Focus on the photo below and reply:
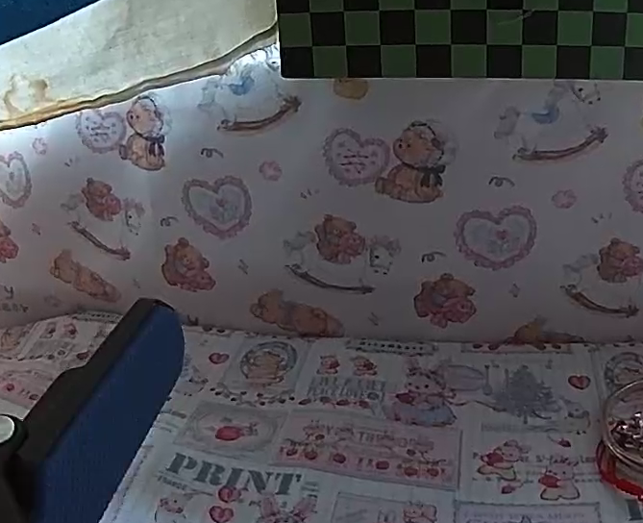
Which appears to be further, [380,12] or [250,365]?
[250,365]

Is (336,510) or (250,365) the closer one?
(336,510)

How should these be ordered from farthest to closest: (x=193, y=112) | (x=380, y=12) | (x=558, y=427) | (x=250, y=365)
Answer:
1. (x=250, y=365)
2. (x=193, y=112)
3. (x=558, y=427)
4. (x=380, y=12)

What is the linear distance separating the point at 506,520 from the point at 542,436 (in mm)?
47

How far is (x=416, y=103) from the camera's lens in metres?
0.23

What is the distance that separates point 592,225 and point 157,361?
20.7 cm

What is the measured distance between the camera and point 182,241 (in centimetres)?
29.6

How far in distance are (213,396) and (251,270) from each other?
0.07 meters

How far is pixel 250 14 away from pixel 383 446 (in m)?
0.18

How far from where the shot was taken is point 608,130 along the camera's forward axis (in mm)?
218

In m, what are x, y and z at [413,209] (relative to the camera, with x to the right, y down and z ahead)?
(0.041, -0.023, 0.257)

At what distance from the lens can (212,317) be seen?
1.034 ft

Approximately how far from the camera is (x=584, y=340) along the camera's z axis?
0.28 meters

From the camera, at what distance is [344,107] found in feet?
0.79

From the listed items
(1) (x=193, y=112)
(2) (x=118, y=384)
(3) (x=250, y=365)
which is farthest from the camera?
(3) (x=250, y=365)

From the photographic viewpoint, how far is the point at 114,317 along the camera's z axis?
0.33 metres

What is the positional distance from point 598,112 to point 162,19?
17.9 centimetres

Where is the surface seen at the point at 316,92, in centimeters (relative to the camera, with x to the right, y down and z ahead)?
(-0.3, -7.0, 24.1)

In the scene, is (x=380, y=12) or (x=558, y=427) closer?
(x=380, y=12)

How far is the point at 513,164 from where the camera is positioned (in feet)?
0.78

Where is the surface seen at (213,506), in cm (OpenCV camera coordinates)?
(-4.3, 9.3, 20.8)

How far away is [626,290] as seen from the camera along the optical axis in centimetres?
25.7

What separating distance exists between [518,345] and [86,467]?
23.6 centimetres
